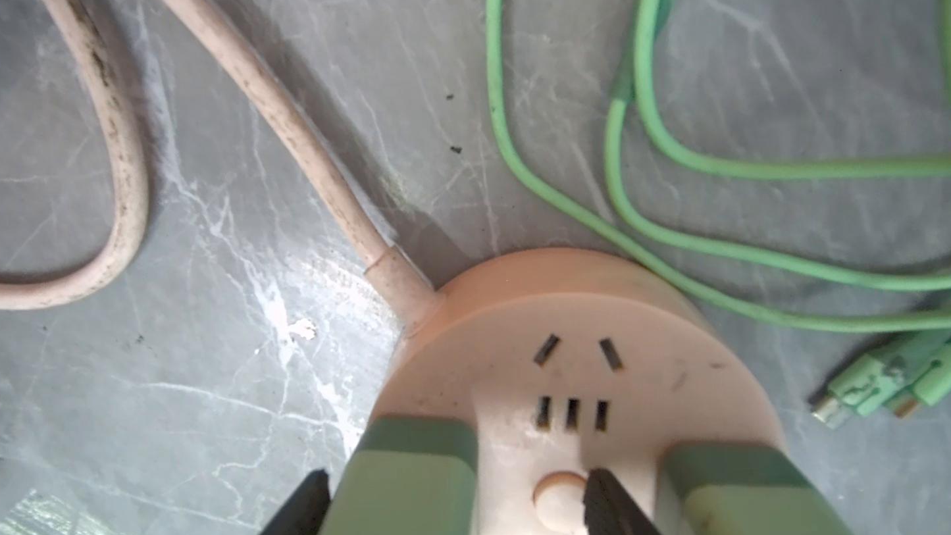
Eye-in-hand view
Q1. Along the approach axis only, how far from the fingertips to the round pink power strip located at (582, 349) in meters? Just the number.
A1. 0.012

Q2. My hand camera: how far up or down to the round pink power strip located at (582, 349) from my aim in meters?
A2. up 0.027

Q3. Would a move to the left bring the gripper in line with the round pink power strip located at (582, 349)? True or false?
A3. False.

